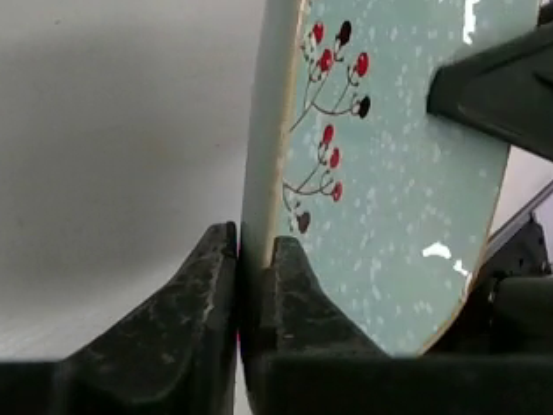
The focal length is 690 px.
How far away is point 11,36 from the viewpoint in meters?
0.232

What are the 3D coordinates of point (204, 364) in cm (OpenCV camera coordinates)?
(-0.8, 1.8, 8.1)

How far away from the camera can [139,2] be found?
0.890ft

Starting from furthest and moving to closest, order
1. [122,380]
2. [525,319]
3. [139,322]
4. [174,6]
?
[525,319] > [174,6] > [139,322] > [122,380]

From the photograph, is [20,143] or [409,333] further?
[20,143]

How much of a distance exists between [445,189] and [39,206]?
13.7 centimetres

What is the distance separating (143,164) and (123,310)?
57 mm

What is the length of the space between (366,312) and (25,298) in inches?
4.66

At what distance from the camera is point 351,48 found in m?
0.179

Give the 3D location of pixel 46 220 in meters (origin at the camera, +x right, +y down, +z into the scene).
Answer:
(-0.080, 0.004, 0.241)

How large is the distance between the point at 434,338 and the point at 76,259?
0.420ft

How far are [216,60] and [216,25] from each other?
16 millimetres

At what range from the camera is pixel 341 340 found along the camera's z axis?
88 mm

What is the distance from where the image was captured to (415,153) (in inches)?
7.97

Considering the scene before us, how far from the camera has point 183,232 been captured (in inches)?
11.29

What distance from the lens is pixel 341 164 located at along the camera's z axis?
0.182 m

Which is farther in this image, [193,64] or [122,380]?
[193,64]

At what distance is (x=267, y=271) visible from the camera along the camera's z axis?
4.65 inches

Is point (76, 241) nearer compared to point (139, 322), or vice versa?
point (139, 322)

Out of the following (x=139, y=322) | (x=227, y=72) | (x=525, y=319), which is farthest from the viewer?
(x=525, y=319)

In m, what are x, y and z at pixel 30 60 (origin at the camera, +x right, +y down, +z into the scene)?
(-0.085, -0.051, 0.237)

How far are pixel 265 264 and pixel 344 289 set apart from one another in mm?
69

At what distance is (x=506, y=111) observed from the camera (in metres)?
0.211
